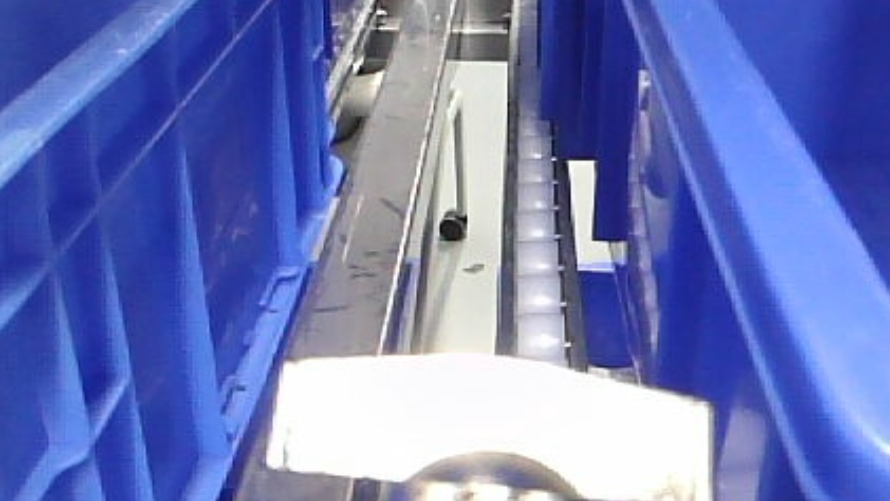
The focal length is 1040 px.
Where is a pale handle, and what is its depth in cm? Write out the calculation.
Location: (491, 430)
Opposite edges: (275, 402), (710, 444)
Size in pixels = sqrt((710 - 275)^2 + (444 - 402)^2) = 437 px
Real size: about 4.8 cm
Distance = focal length * real size / size in pixels = 1040 * 4.8 / 437 = 11.4 cm
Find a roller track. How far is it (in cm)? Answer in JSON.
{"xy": [529, 231], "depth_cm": 47.6}
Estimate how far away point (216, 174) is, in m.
0.353
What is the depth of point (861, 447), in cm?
12.7
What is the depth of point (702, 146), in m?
0.195
